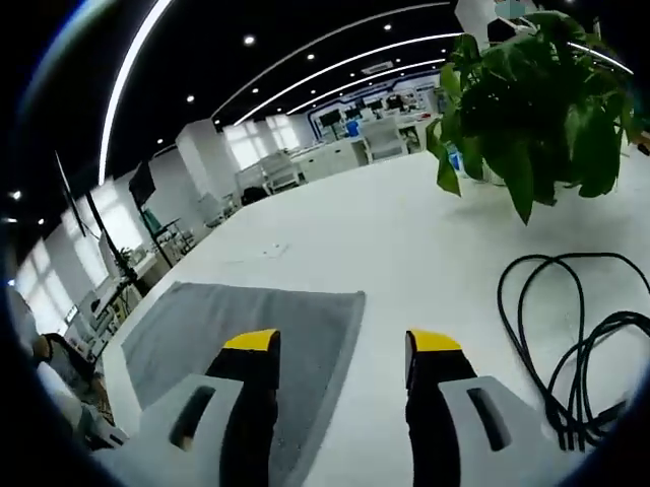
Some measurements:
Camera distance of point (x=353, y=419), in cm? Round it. 13cm.
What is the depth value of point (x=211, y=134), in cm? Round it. 389cm, roughly.
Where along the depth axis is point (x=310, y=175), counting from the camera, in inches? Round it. Roughly 112in.
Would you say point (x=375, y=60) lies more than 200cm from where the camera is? Yes
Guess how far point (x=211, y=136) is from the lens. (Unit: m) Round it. About 3.89m.
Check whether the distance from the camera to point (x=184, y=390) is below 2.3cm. No
